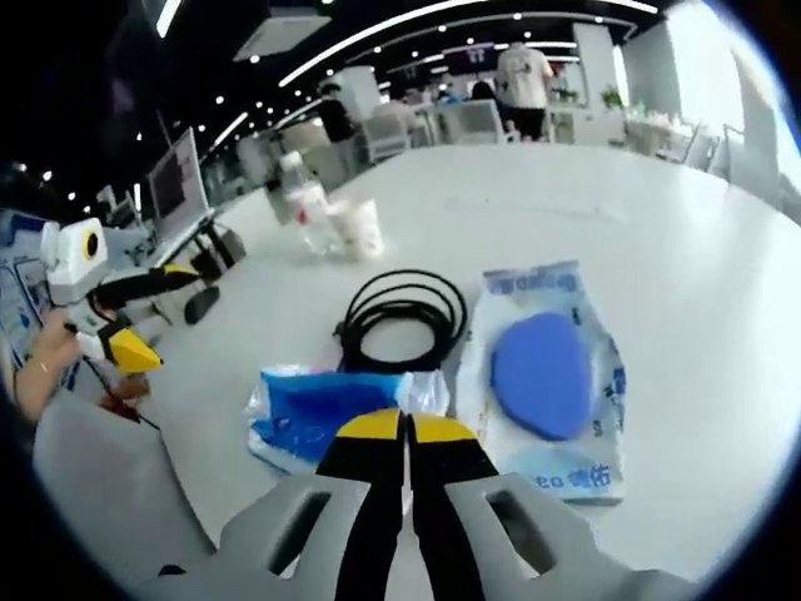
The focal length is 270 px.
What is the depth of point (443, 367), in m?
0.208
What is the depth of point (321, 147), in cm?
355.1
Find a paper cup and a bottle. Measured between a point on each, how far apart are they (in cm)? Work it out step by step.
Paper cup: pixel (354, 218), depth ≈ 32.7 cm
Bottle: pixel (304, 193), depth ≈ 35.3 cm
Difference across the image ≈ 9.9 cm
Depth difference = 35.3 - 32.7 = 2.6 cm
Straight-line distance = sqrt(difference across the image^2 + depth difference^2) = sqrt(9.9^2 + 2.6^2) = 10.2 cm
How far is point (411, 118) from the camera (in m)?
2.586
